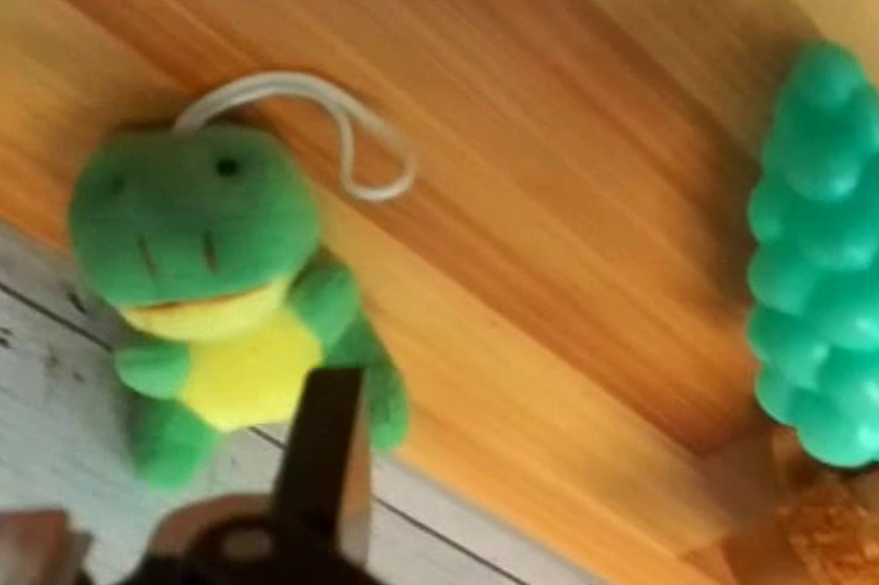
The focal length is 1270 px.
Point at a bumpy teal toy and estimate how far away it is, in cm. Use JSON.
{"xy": [876, 316], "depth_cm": 19.1}
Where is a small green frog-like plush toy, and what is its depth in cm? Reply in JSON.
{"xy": [197, 224], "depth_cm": 19.5}
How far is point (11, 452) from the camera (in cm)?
21.4
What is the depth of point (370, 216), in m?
0.227
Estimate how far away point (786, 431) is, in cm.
24.7
